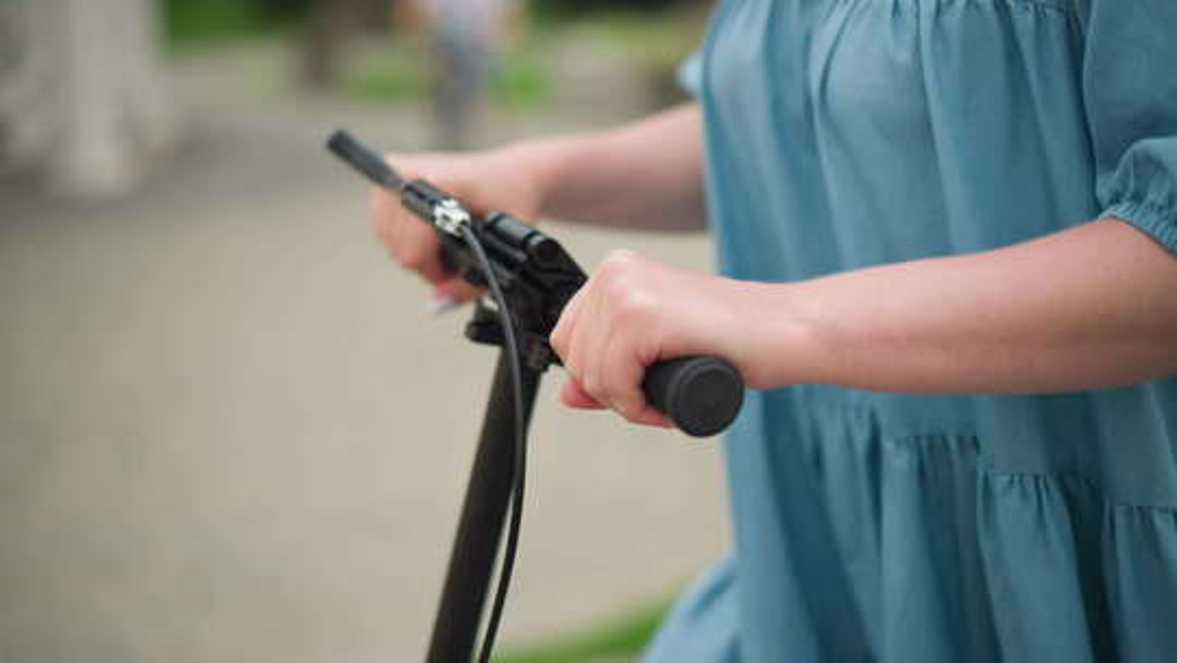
Question: Grasp planning: width of the black handlebar grip located at <696, 393> (cm)?
Answer: Around 3.3 centimeters

Question: Range to the black handlebar grip located at <696, 393> (cm)?
Answer: Around 75.5 centimeters

